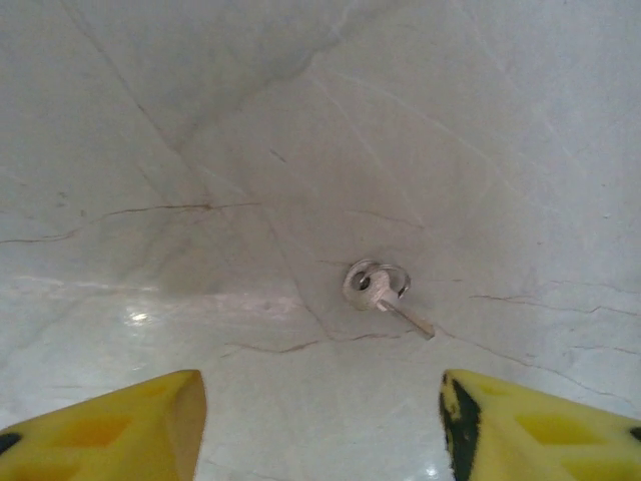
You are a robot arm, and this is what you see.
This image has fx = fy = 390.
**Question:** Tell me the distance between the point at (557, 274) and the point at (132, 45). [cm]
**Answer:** 14.0

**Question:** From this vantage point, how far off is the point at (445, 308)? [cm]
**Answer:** 12.9

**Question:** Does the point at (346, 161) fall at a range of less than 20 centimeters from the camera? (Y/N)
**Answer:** Y

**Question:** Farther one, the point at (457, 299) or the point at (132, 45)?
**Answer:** point at (457, 299)

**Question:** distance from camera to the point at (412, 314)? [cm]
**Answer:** 12.8

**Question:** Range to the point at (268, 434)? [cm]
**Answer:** 13.9

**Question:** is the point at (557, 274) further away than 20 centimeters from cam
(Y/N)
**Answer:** N

